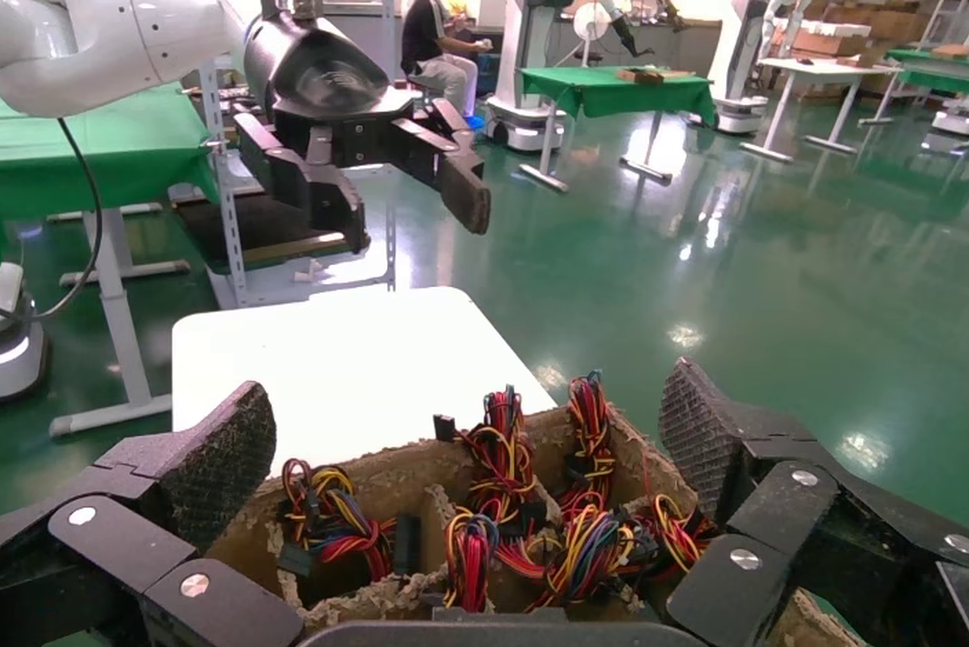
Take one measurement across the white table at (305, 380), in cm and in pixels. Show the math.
True size ≈ 52.9 cm
Edge pixels: (174, 403), (508, 346)
Size in the image = √((508 - 174)² + (403 - 346)²) = 339 px
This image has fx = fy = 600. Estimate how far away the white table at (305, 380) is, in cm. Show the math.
Depth = focal length × true size / size in the image = 600 × 52.9 / 339 = 93.6 cm
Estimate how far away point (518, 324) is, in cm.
227.3
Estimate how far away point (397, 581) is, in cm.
40.2
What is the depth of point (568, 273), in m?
2.60
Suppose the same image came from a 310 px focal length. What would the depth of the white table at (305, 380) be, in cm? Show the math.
Depth = focal length × true size / size in the image = 310 × 52.9 / 339 = 48.4 cm
